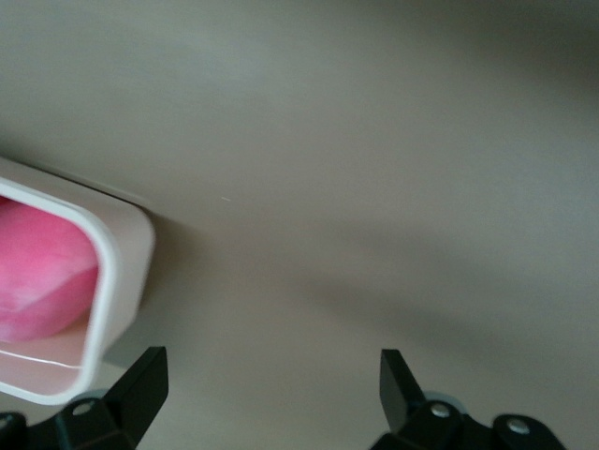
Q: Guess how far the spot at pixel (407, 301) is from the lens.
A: 48.9 cm.
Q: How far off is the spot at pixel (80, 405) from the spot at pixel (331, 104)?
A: I get 40.5 cm.
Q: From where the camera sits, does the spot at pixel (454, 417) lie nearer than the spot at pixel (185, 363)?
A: yes
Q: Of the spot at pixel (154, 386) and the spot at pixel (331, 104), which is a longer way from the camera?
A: The spot at pixel (331, 104) lies farther out.
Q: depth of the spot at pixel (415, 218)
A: About 46.4 cm from the camera.
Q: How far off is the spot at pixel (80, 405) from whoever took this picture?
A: The spot at pixel (80, 405) sits about 11.2 cm away.
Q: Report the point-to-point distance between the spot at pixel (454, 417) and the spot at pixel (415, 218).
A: About 38.2 cm.
